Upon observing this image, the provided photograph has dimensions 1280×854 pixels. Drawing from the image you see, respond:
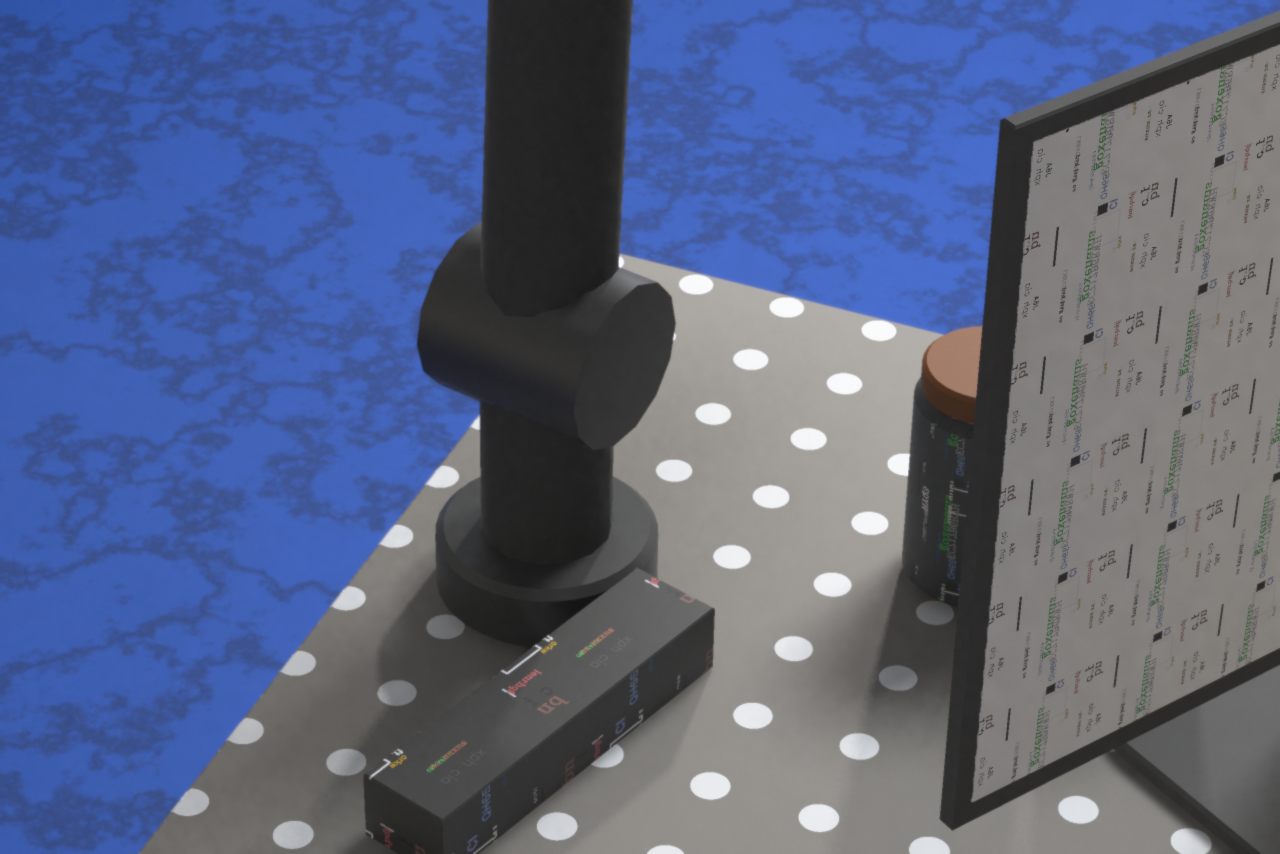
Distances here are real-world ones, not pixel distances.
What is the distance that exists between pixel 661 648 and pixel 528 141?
0.791 ft

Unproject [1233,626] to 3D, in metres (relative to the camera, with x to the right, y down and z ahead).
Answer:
(0.245, 0.082, 1.510)

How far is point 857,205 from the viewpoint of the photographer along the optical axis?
10.573 ft

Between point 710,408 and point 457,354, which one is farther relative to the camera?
point 710,408

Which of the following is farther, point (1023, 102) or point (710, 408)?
point (1023, 102)

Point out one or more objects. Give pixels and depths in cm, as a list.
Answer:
- box [540,720]: 159.4 cm

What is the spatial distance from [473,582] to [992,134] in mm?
1723

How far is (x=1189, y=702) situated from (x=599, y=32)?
37.2 centimetres

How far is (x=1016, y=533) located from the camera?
1386mm

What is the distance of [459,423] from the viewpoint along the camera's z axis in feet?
9.702

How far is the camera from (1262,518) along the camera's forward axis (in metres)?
1.482

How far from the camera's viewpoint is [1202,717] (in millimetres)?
1642

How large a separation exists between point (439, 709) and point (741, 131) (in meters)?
1.720

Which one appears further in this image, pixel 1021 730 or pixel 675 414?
pixel 675 414

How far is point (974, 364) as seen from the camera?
5.457ft

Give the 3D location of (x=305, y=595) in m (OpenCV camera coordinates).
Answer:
(-0.254, 0.128, 2.779)

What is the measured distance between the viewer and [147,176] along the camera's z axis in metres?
3.243

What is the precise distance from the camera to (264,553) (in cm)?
281.9
